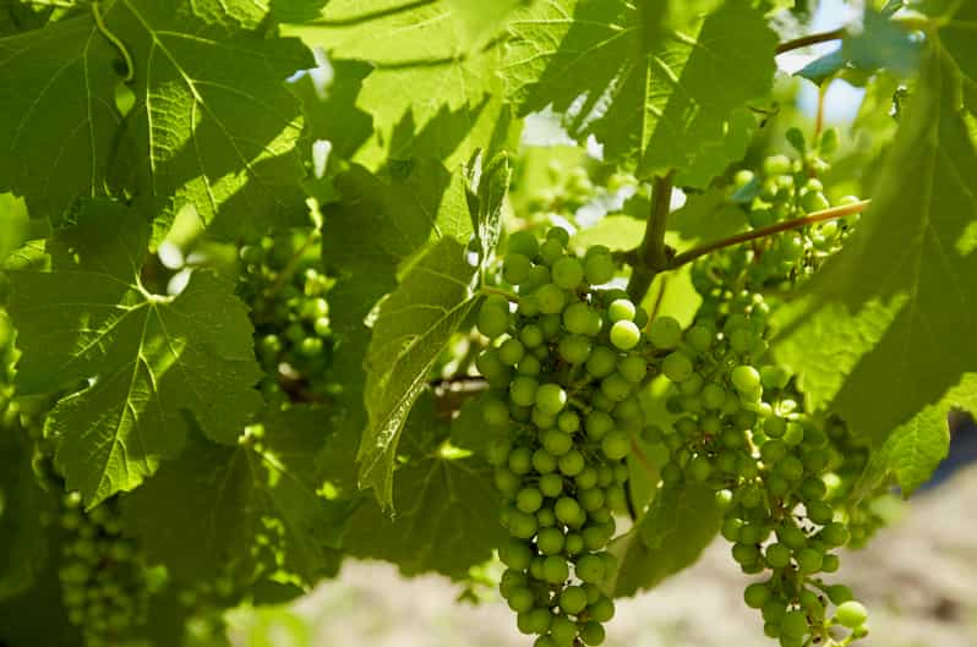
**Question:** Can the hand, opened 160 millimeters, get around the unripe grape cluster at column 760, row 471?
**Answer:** Yes

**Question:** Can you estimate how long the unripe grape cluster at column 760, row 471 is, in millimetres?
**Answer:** Approx. 138 millimeters

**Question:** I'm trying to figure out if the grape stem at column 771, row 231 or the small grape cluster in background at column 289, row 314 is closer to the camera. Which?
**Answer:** The grape stem

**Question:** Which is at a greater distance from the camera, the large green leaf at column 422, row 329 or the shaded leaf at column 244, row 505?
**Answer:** The shaded leaf

